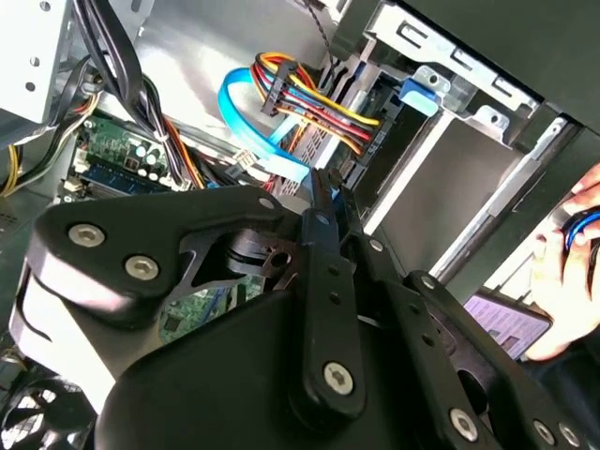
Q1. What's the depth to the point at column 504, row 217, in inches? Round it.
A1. Roughly 7 in

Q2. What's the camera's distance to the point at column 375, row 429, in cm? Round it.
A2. Roughly 7 cm

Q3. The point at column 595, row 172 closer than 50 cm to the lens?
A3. Yep

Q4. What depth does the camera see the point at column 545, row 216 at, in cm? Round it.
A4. Roughly 17 cm

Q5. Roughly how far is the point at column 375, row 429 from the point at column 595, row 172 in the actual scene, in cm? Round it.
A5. Roughly 40 cm

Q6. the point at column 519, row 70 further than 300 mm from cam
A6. Nope

